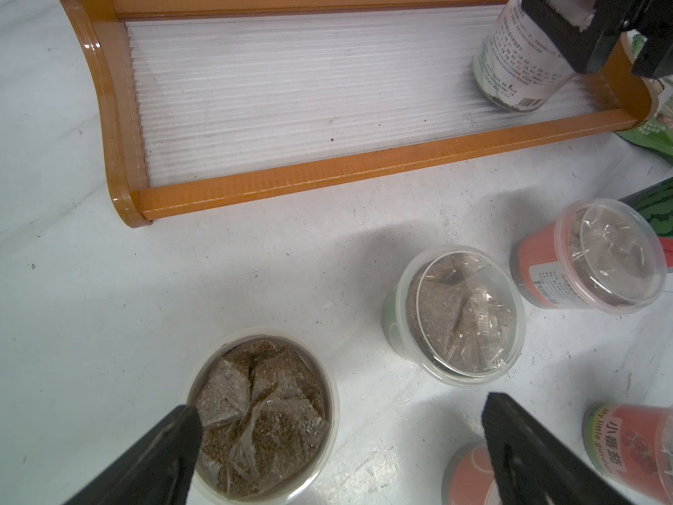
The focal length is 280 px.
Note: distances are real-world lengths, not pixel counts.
The straight-line distance between the spot at pixel (272, 487) and the spot at pixel (88, 49) is 251 millimetres.
The distance between the camera and the spot at pixel (146, 390) comes out to 173 millimetres.
Between the spot at pixel (190, 234) and the spot at pixel (272, 487), the one lying at greater depth is the spot at pixel (190, 234).
Subtracting the depth of the spot at pixel (385, 454) from that of the spot at pixel (441, 54) gives 102 millimetres.
From the lens, the spot at pixel (88, 49) is about 161 millimetres away.
